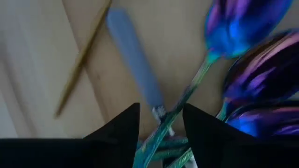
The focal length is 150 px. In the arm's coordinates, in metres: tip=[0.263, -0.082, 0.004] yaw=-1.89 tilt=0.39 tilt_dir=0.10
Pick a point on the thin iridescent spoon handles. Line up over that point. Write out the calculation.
Thin iridescent spoon handles: at (159, 132)
Where the gripper would land: (165, 109)
Gap right in the picture ≈ -0.006 m
Gap up in the picture ≈ -0.018 m
Picture right, in the arm's axes = (cos(yaw), sin(yaw)) = (cos(-1.89), sin(-1.89)) = (-0.314, -0.949)
Picture up, in the arm's axes = (-sin(yaw), cos(yaw)) = (0.949, -0.314)
Move = gap right * picture right + gap up * picture up = -0.006 * (-0.314, -0.949) + (-0.018) * (0.949, -0.314) = (-0.015, 0.011) m
Target = tip + move = (0.263, -0.082) + (-0.015, 0.011) = (0.248, -0.071) m
Distance to move = sqrt((-0.015)^2 + 0.011^2) = 0.019 m
Already lined up (within 0.02 m)? 0.019 < 0.02, so yes
